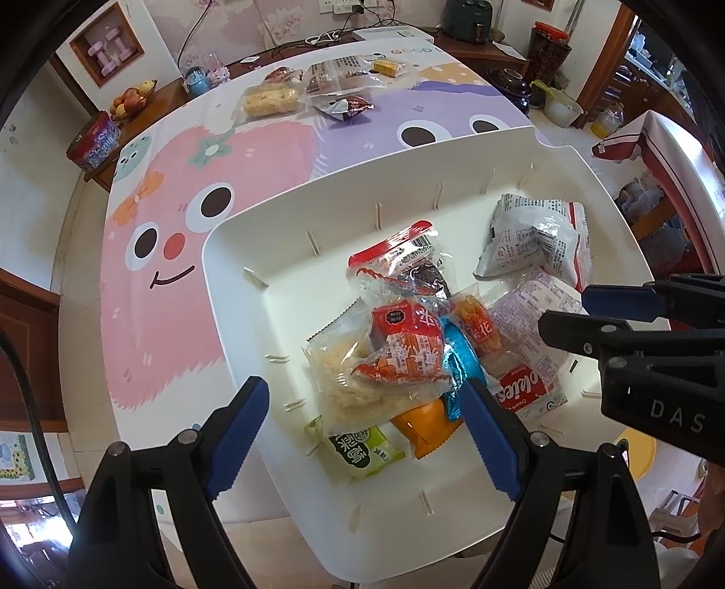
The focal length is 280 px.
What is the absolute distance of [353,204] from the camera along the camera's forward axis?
0.200 meters

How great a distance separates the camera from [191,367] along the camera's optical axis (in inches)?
8.99

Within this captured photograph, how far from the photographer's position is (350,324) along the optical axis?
8.22 inches

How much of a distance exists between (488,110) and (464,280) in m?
0.279

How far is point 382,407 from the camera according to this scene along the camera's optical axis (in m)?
0.165

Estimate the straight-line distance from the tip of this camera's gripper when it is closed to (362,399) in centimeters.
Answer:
3.8

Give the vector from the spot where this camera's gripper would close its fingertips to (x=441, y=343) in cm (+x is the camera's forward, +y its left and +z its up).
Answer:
(2.4, -4.6, 1.4)

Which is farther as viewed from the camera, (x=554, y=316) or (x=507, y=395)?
(x=507, y=395)

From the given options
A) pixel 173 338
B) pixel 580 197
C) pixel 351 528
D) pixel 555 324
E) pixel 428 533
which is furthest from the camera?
pixel 173 338

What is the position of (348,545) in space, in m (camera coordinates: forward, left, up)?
(0.138, 0.008, -0.162)

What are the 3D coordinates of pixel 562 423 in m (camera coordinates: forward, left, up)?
(0.177, -0.172, -0.100)

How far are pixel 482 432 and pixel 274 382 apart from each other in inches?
5.73

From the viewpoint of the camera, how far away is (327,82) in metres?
0.260

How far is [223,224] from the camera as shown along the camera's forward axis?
0.523 ft

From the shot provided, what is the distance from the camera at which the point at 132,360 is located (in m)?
0.233

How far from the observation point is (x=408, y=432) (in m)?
0.192

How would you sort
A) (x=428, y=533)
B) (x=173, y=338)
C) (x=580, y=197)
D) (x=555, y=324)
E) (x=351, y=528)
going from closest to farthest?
(x=555, y=324) → (x=428, y=533) → (x=351, y=528) → (x=580, y=197) → (x=173, y=338)

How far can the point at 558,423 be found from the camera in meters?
0.182

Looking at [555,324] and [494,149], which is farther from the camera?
[494,149]

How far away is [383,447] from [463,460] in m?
0.072

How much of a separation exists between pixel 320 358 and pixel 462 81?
0.458 meters

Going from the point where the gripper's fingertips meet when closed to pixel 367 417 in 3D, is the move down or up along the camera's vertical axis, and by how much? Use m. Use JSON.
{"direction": "down", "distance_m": 0.034}

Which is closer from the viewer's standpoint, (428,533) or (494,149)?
(428,533)

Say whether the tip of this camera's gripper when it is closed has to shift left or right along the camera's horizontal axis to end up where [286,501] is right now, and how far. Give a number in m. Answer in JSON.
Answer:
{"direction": "left", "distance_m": 0.039}

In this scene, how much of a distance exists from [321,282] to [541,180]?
247 mm

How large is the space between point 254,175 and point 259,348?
0.678 ft

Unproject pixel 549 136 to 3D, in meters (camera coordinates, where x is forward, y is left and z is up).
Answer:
(1.120, -1.102, 0.998)
